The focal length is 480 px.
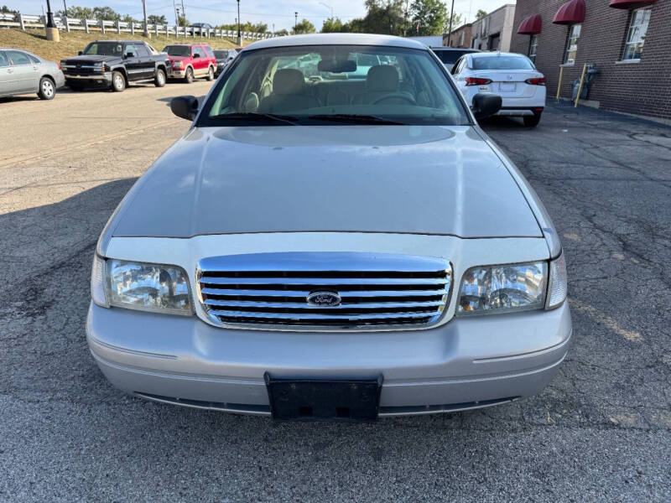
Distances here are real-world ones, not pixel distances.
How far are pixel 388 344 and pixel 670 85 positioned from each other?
42.7ft

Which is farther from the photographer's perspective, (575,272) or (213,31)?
(213,31)

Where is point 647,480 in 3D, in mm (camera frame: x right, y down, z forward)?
(1188, 872, 1829)

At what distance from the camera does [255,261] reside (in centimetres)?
164

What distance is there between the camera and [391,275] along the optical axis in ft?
5.41

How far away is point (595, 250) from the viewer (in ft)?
13.2

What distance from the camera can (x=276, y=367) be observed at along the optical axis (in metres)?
1.62

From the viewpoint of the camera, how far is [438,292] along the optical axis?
1673mm

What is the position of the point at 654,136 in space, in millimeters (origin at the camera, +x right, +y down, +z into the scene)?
(6406, -2315, 9656)

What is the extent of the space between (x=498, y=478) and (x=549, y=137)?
8551 mm

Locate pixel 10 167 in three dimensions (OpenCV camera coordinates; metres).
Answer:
(-4.46, -1.16, 6.60)

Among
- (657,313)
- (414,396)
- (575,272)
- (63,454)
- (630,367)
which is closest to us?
(414,396)

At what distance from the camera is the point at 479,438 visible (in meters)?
2.06

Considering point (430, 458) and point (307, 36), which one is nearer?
point (430, 458)

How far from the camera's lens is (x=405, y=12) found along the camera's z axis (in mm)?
72688

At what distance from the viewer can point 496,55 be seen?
34.1ft

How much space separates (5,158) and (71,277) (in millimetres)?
4961

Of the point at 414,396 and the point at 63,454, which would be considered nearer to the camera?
the point at 414,396

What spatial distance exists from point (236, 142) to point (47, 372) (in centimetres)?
154

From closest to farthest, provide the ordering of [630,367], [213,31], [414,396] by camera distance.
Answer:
[414,396], [630,367], [213,31]

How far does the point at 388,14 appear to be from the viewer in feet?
234

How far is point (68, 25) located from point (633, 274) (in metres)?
40.8

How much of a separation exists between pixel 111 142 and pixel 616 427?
27.8 feet
